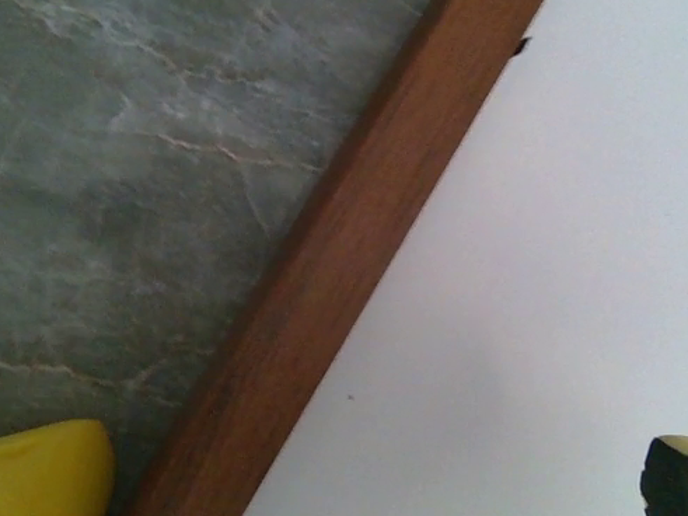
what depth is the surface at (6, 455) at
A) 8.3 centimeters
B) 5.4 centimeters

A)

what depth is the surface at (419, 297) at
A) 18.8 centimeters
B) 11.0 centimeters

B)

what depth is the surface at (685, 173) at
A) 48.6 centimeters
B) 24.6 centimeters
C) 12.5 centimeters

C)

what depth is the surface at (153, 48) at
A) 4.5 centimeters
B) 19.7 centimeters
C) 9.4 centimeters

C)

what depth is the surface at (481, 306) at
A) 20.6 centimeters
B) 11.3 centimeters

B)

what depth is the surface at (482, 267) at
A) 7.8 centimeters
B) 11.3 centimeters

B)

